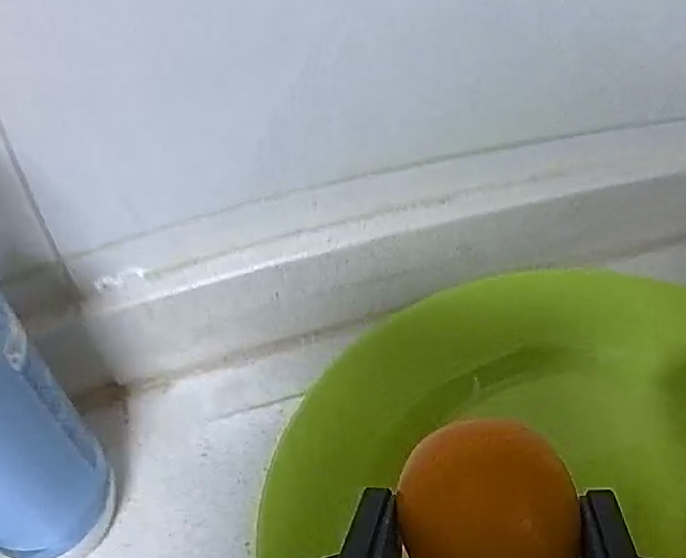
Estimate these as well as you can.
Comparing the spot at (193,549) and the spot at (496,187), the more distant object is the spot at (496,187).
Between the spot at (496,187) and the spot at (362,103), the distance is 0.069 m.
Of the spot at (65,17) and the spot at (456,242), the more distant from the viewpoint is the spot at (456,242).
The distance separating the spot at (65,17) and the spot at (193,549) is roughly 0.184 m.
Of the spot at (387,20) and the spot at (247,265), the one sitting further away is the spot at (247,265).
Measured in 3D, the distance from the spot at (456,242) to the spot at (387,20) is 0.098 m.
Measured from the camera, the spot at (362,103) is 0.236 m away.
